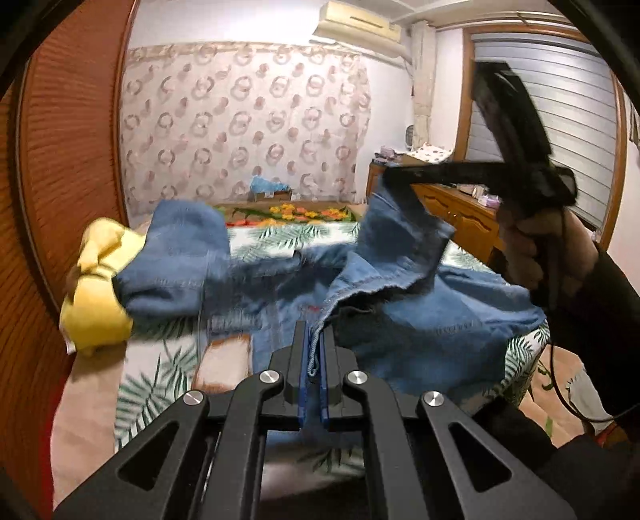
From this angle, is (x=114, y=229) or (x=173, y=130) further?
(x=173, y=130)

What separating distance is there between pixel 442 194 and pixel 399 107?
1192 millimetres

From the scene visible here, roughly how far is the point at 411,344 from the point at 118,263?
62.2 centimetres

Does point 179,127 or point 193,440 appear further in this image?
point 179,127

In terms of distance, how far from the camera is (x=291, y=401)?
0.230 ft

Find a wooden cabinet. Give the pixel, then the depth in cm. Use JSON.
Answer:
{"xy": [460, 212], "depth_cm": 143.2}

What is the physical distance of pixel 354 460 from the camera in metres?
0.15

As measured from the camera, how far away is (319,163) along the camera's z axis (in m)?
2.08

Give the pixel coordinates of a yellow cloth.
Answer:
[96, 288]

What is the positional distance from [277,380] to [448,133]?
7.838ft

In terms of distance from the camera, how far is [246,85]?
5.046ft

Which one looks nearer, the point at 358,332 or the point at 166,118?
the point at 358,332

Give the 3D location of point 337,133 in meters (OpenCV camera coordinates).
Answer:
(0.203, -1.218, 1.989)

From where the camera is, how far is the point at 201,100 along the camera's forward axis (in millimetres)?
1459

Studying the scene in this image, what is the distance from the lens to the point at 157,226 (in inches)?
14.08

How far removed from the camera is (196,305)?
25.0 cm

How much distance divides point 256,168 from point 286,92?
0.72 metres

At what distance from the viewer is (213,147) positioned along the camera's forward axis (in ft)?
5.55

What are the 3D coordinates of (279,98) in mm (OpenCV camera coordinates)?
(-298, -1408, 1691)
